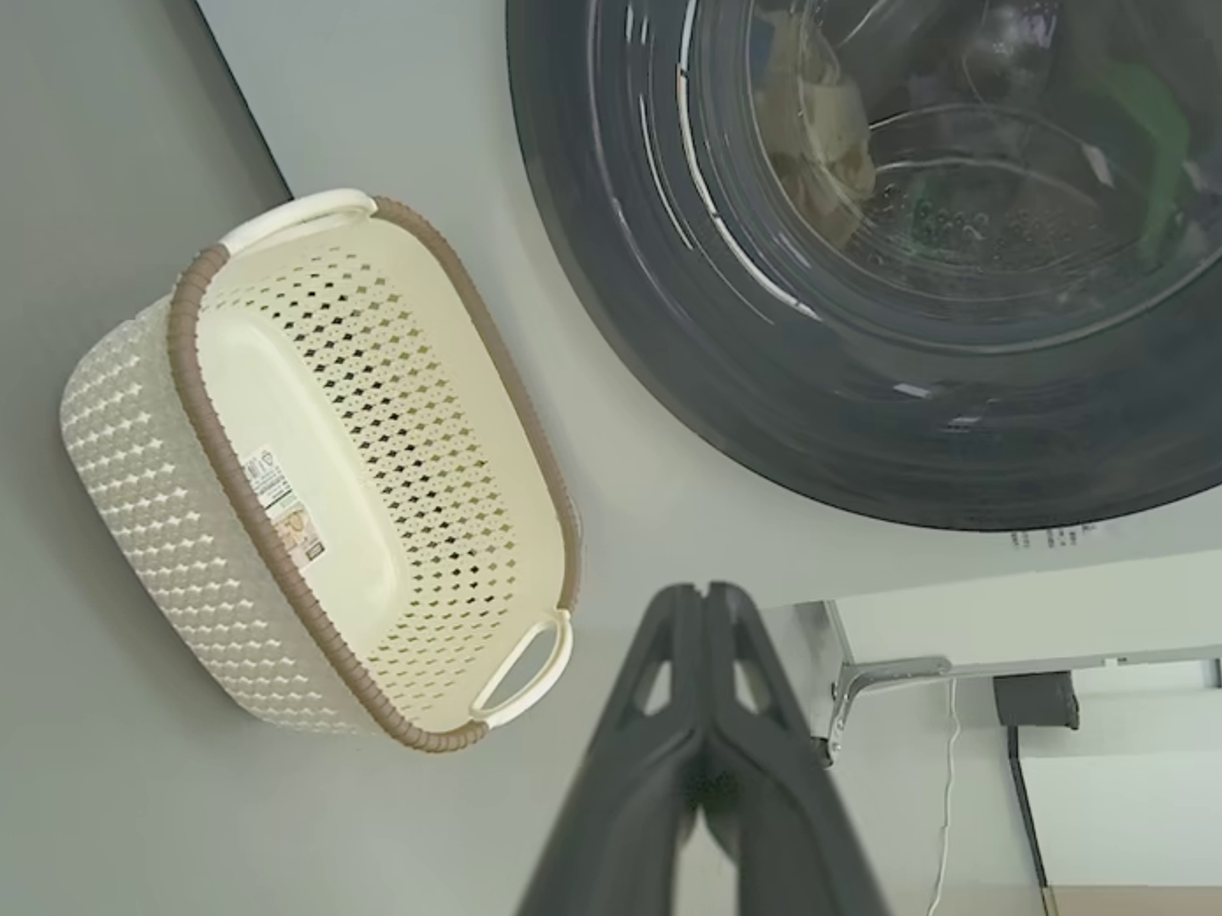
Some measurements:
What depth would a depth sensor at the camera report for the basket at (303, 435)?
55.4 cm
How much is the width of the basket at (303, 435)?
23.8 cm
